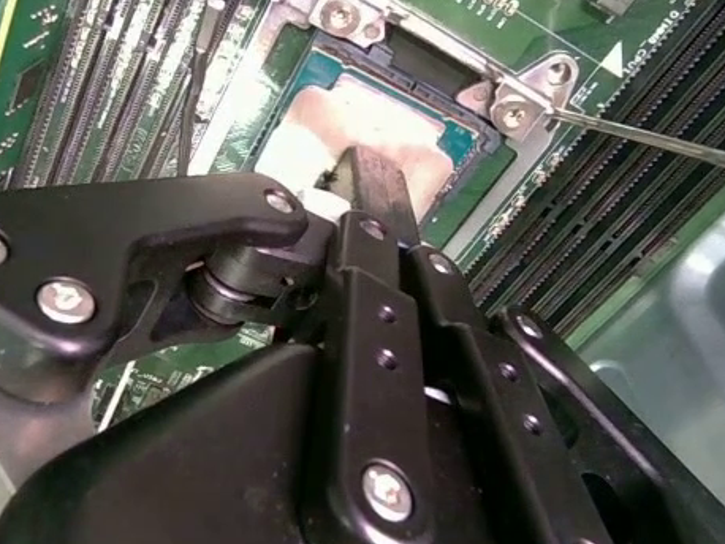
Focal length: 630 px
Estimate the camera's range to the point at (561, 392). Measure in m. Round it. 0.12 metres
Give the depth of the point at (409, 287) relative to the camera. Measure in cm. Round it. 12 centimetres
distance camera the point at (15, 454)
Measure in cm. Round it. 6 centimetres
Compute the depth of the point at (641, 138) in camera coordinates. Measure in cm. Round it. 12 centimetres
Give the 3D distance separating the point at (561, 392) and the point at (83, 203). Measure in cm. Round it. 9 centimetres
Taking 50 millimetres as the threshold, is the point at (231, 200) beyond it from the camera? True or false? True
